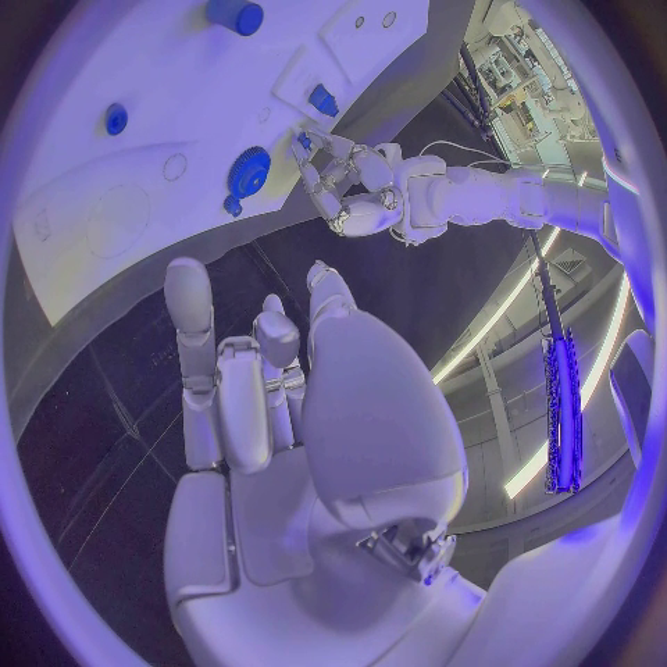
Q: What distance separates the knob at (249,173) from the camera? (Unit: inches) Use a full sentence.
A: The knob at (249,173) is at a depth of 7.2 in.
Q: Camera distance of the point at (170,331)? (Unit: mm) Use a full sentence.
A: The range from the camera to the point at (170,331) is 558 mm.
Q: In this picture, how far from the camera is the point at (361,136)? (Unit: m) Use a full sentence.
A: The point at (361,136) has a depth from the camera of 0.358 m.
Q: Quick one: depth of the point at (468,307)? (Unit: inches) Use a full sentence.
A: Along the camera's viewing axis, the point at (468,307) is 35.4 in out.
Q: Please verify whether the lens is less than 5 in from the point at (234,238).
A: no
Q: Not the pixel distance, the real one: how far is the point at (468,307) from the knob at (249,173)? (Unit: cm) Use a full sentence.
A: A straight line from the point at (468,307) to the knob at (249,173) would be 116.2 cm long.
